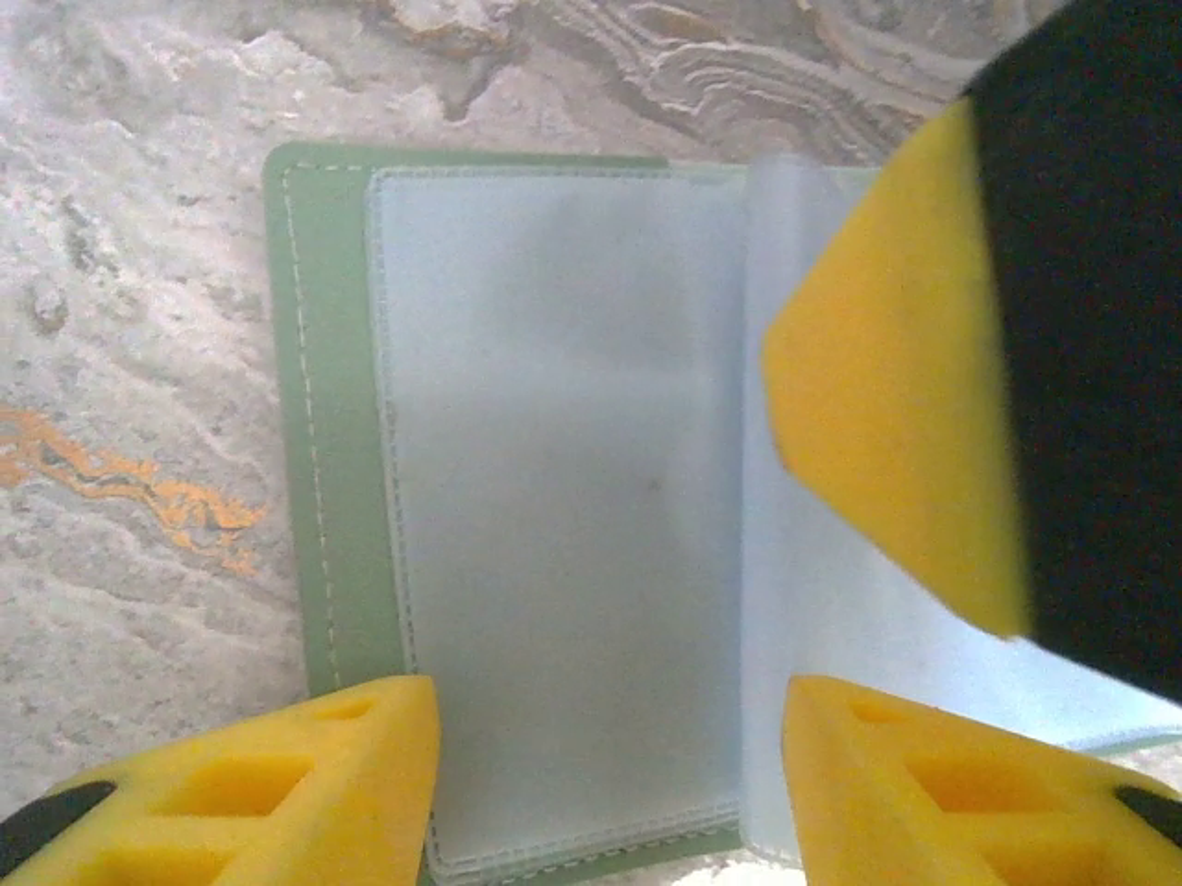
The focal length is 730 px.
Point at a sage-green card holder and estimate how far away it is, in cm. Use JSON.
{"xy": [551, 517], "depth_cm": 10.5}
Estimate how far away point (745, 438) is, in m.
0.11
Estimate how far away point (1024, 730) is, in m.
0.12
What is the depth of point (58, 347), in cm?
9.6
